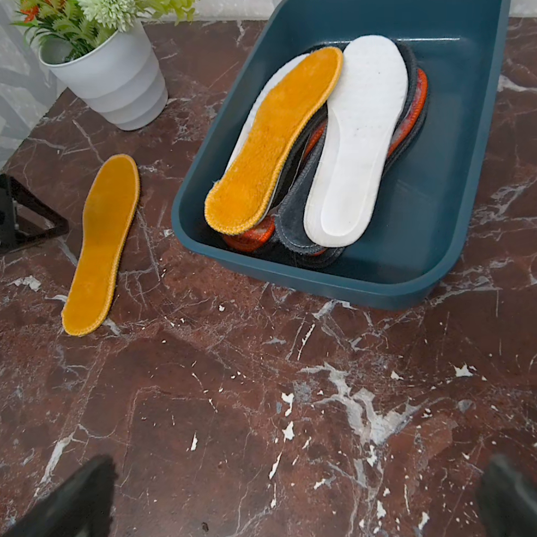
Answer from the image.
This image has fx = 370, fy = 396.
- Determine whether the white insole seen at (366, 102) is wider than 29 mm. (Y/N)
- Y
- what depth is the fuzzy yellow insole seen at (239, 198) at
A rough figure will do.
- 332 mm
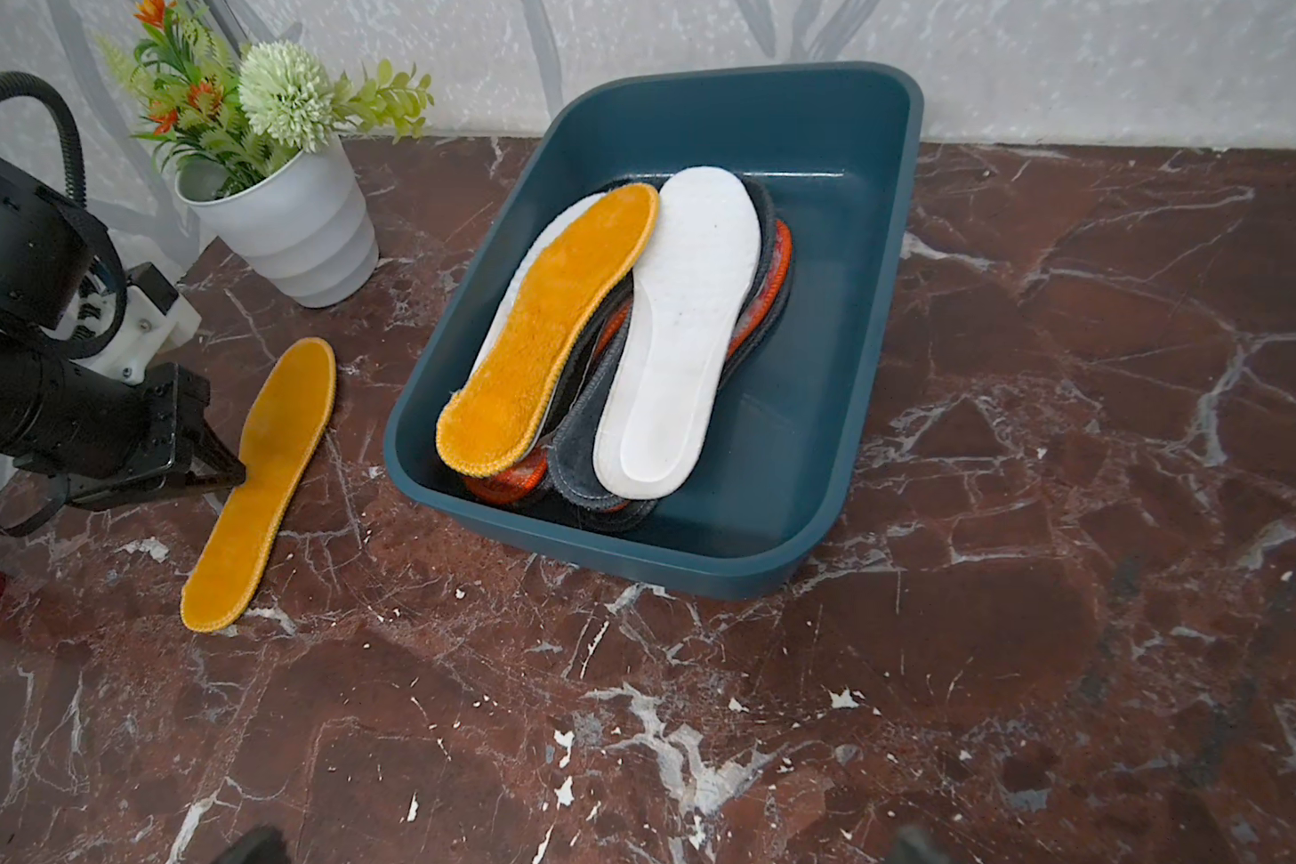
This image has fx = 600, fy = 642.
- what depth is the fuzzy yellow insole seen at (298, 395) at
A rough figure will do.
- 484 mm
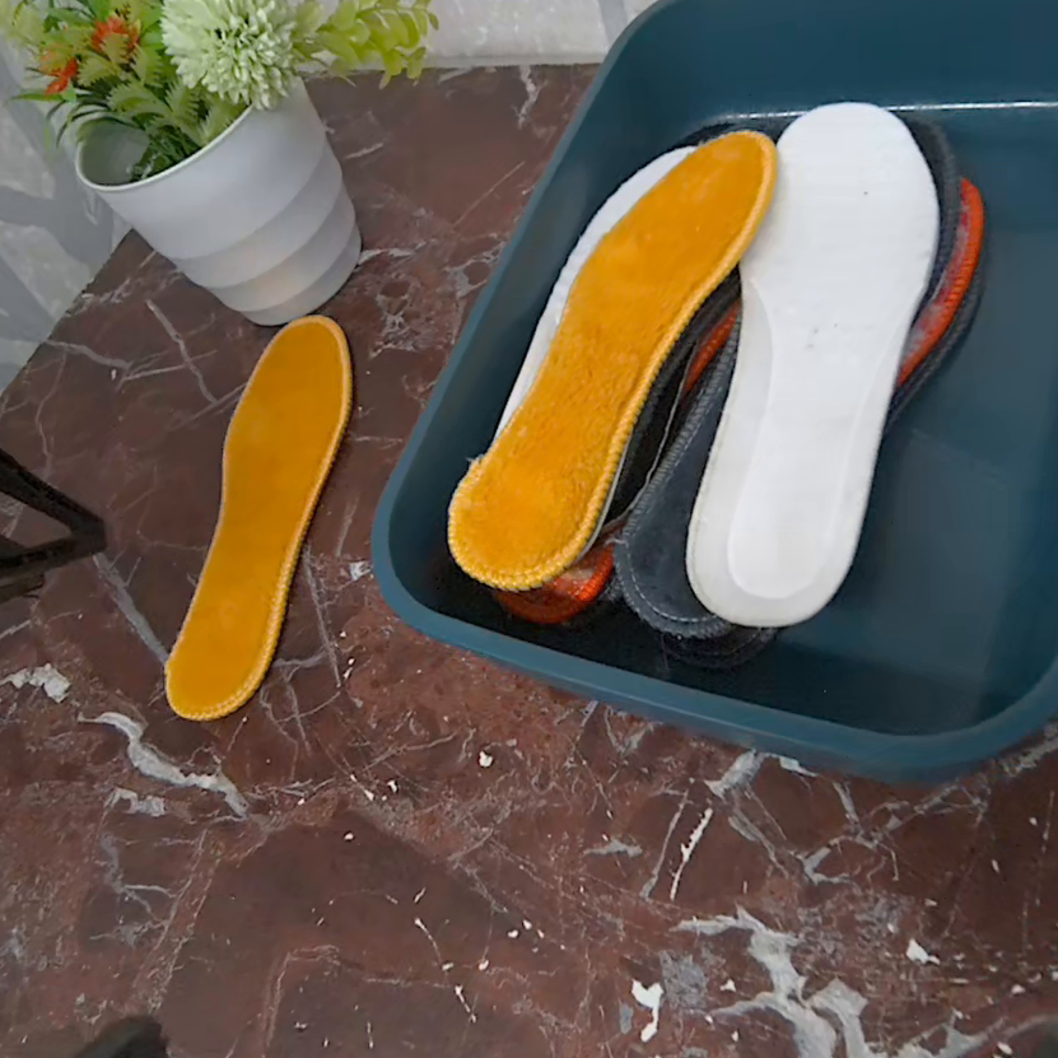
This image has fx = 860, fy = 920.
- what depth is the marble seen at (601, 1000) at
A rough figure will do.
- 296 mm
